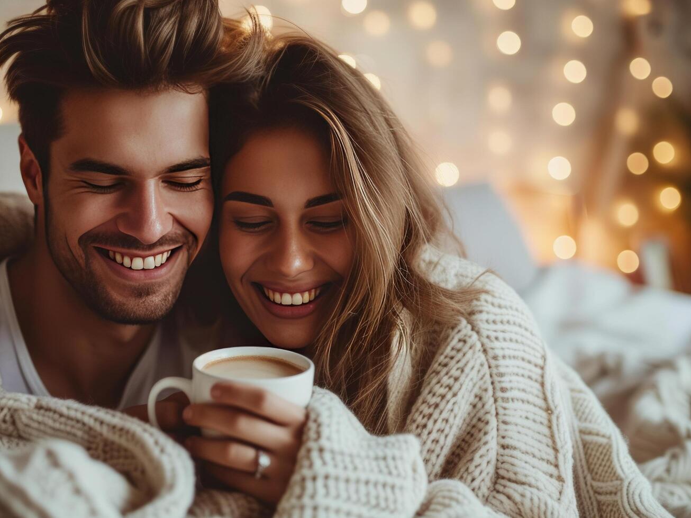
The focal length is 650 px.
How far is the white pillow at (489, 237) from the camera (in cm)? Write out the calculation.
Endpoints: (465, 185), (517, 291)
Physical size ≈ 37.5 cm
Apparent size = √((517 − 465)² + (291 − 185)²) = 118 px
Distance from the camera = focal length × physical size ÷ apparent size = 650 × 37.5 ÷ 118 = 206.6 cm
